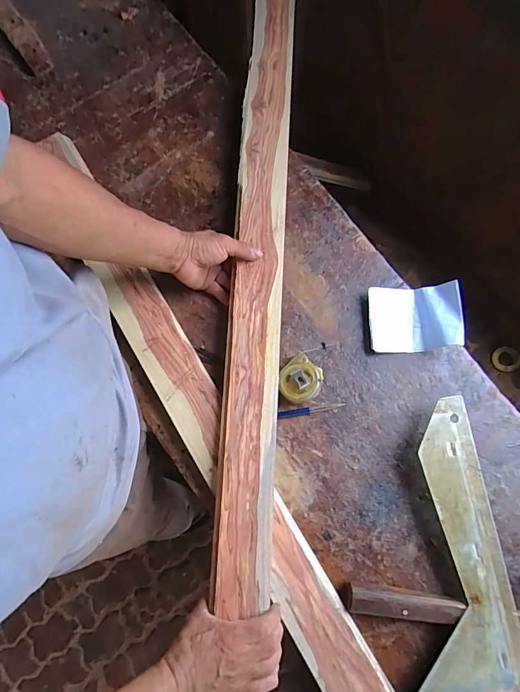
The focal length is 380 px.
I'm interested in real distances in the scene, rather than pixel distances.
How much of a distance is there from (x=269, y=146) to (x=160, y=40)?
327 mm

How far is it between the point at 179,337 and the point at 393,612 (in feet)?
1.616

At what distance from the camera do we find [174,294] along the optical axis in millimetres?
639

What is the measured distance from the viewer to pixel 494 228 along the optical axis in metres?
1.195

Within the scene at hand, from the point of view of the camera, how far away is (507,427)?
59.1 centimetres

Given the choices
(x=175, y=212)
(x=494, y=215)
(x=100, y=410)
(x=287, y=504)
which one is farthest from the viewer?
(x=494, y=215)

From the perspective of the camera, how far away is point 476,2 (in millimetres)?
1012

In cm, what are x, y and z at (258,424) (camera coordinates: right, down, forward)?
(-0.3, 11.6, 54.0)

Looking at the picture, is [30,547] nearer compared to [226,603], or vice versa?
[30,547]

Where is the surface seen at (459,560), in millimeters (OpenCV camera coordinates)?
(272, 295, 505)

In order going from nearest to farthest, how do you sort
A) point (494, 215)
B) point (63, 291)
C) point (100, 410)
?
point (100, 410)
point (63, 291)
point (494, 215)

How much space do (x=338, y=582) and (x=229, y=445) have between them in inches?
10.07

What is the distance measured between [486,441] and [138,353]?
55.7 cm

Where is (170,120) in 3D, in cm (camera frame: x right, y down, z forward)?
(-16.2, -40.3, 72.2)

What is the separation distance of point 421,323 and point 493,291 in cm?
79.5

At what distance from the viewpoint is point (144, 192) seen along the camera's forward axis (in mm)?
689

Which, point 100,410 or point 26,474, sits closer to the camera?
point 26,474

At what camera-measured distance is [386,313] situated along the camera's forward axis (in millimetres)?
626

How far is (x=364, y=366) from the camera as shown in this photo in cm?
61.2

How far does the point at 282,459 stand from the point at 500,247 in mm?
1040

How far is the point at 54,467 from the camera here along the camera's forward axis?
0.286 m

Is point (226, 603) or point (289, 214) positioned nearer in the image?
point (226, 603)

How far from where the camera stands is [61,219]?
1.318 ft
